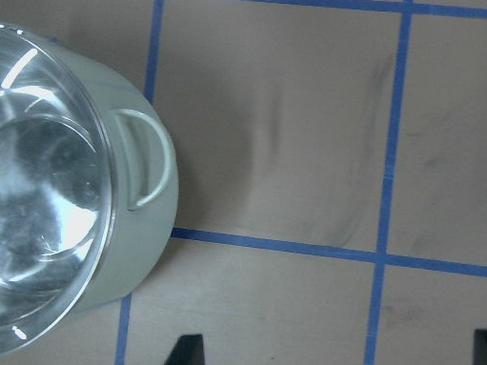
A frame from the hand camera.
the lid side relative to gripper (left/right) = left
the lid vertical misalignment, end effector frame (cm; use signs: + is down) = -4
